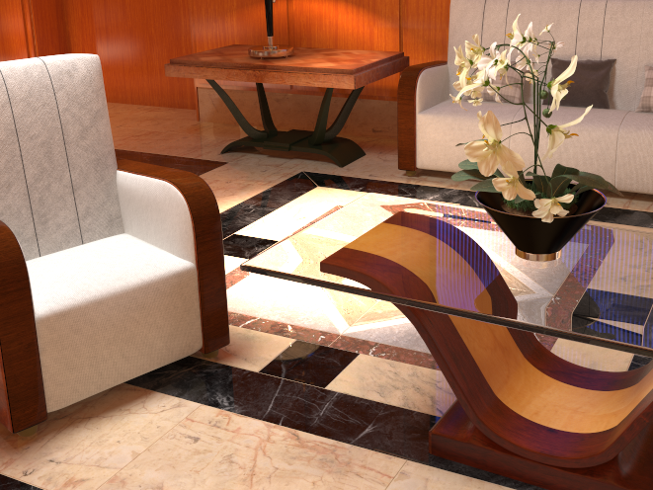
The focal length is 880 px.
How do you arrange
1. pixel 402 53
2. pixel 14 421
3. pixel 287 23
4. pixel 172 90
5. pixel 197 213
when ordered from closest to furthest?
pixel 14 421 → pixel 197 213 → pixel 402 53 → pixel 287 23 → pixel 172 90

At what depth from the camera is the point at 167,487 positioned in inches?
89.5

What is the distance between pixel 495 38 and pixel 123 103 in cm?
344

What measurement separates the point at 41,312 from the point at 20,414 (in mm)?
279

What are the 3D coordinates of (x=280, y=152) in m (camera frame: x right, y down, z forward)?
(-0.29, -0.57, 5.37)

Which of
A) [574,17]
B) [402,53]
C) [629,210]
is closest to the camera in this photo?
[629,210]

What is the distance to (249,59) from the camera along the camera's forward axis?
5.01 metres

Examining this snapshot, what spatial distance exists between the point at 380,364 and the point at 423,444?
458 mm

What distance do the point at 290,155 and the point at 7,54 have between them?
3.02 meters

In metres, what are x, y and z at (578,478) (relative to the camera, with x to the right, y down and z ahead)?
(0.60, 0.56, 2.15)

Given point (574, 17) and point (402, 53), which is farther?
point (402, 53)

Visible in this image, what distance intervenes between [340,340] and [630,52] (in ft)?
7.96

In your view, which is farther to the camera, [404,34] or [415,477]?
[404,34]

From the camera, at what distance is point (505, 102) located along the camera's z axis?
4622mm

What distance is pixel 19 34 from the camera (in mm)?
6807

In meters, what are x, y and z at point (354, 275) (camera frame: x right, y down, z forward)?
(0.07, 0.08, 2.24)

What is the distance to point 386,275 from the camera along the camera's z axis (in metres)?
2.23

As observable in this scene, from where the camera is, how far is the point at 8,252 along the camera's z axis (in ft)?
7.64

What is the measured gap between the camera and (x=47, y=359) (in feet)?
8.08

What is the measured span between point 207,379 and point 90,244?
1.90ft

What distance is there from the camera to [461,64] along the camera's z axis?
227 centimetres

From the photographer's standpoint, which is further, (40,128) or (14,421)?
(40,128)

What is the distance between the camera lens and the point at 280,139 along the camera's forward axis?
5.21m
